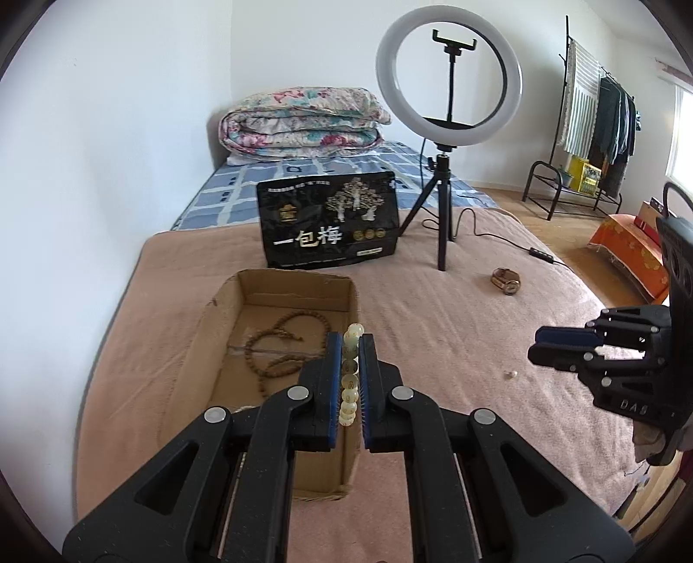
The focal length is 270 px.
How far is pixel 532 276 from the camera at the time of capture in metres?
0.458

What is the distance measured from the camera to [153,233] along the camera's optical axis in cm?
50.5

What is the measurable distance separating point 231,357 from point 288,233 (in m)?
0.209

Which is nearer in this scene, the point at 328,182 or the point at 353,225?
the point at 328,182

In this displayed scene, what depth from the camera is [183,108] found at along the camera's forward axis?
60.3 cm

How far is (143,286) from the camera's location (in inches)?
15.02

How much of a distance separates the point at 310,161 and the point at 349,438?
1.050m

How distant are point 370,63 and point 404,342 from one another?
159.7 cm

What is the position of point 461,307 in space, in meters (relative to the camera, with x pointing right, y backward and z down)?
(0.178, -0.389, 0.054)

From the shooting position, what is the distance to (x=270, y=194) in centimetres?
38.7

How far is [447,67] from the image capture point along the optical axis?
4.198 feet

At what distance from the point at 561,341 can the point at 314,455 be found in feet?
0.792

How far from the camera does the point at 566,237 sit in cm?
134.2

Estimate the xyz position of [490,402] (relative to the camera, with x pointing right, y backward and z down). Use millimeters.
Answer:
(171, -260, 156)

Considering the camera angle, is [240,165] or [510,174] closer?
[240,165]

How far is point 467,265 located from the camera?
483 millimetres

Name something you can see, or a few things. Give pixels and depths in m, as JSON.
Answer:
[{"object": "folded quilt", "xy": [299, 121], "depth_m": 0.976}, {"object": "black snack bag", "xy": [328, 221], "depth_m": 0.433}, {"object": "cardboard box", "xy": [299, 277], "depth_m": 0.344}, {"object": "tripod", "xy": [446, 182], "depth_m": 0.434}]

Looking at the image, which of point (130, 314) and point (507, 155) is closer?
point (130, 314)
